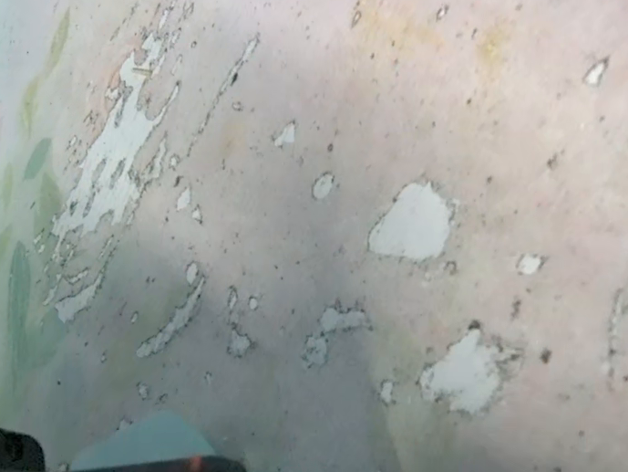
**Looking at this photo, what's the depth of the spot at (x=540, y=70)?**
About 13.0 centimetres from the camera.

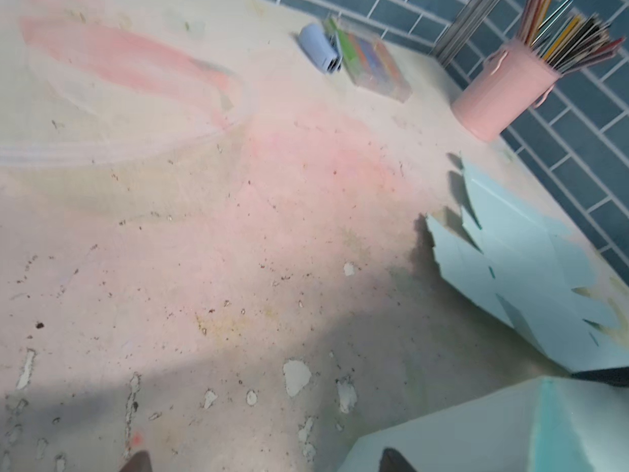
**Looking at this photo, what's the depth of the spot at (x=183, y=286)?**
About 19.1 centimetres from the camera.

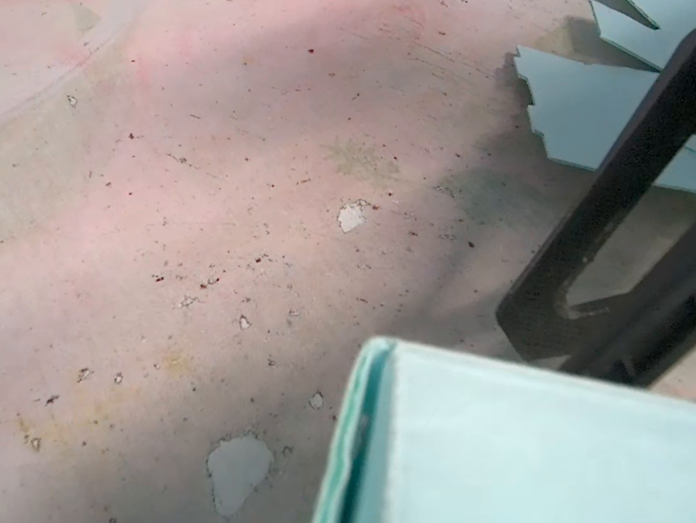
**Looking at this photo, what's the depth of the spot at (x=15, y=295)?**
About 18.2 centimetres from the camera.

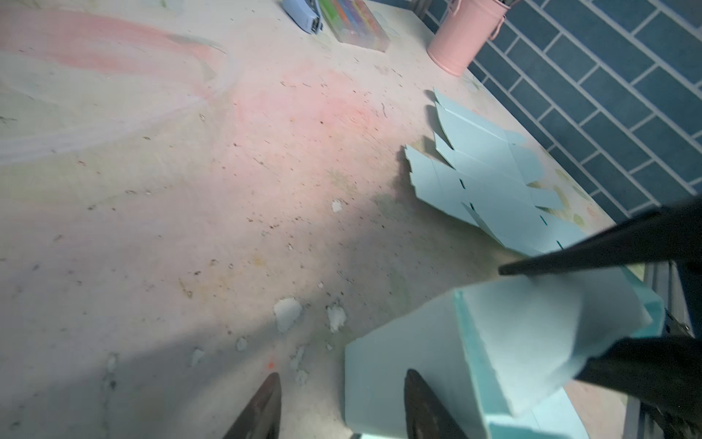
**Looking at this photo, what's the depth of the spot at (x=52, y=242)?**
About 13.8 centimetres from the camera.

